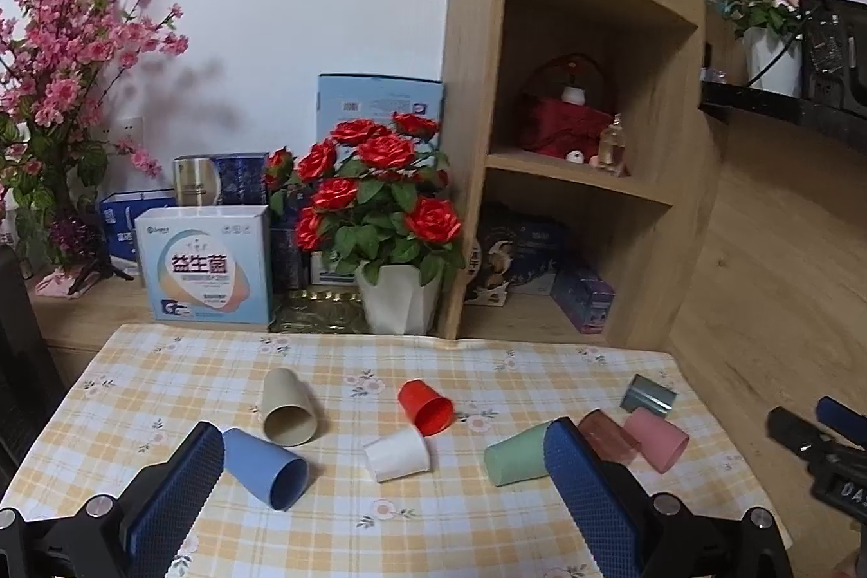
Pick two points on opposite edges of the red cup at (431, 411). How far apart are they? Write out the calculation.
Actual size ≈ 8.7 cm
Opposite edges: (407, 382), (445, 428)
Size in pixels = sqrt((445 - 407)^2 + (428 - 382)^2) = 60 px
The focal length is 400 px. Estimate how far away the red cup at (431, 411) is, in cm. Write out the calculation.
Distance from the camera = focal length * actual size / size in pixels = 400 * 8.7 / 60 = 58.0 cm
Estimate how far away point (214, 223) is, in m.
0.689
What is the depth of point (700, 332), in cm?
64.3
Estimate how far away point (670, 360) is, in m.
0.720
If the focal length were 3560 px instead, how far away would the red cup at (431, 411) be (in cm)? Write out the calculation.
Distance from the camera = focal length * actual size / size in pixels = 3560 * 8.7 / 60 = 516.2 cm
